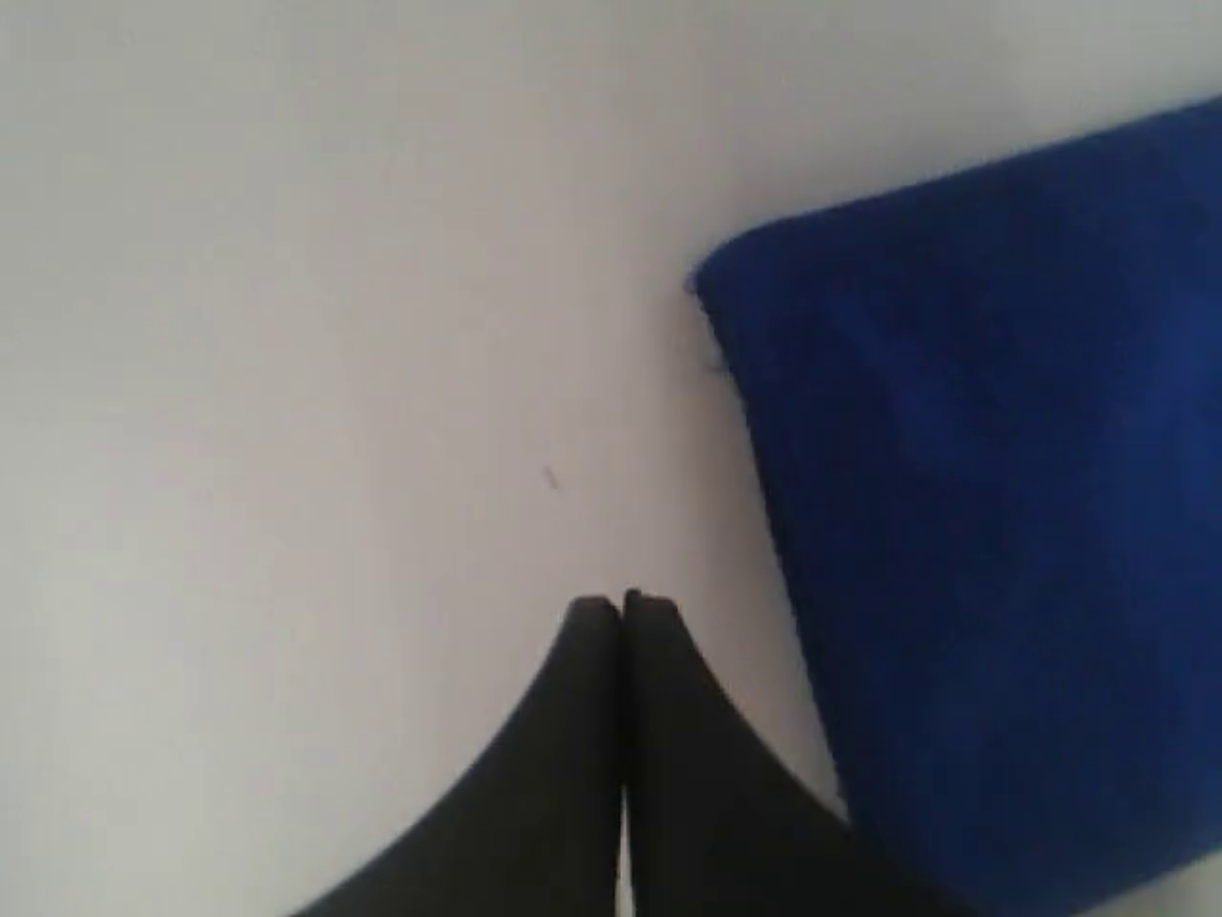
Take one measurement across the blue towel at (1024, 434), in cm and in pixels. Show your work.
True size ≈ 16.9 cm
Opposite edges: (954, 177), (1147, 877)
Size in the image = √((1147 − 954)² + (877 − 177)²) = 726 px
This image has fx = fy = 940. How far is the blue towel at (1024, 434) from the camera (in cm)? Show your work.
Distance = focal length × true size / size in the image = 940 × 16.9 / 726 = 21.9 cm
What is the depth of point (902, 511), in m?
0.217
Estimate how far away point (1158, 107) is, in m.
0.244
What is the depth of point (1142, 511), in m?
0.226
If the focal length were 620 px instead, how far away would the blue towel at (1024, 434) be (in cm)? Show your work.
Distance = focal length × true size / size in the image = 620 × 16.9 / 726 = 14.4 cm
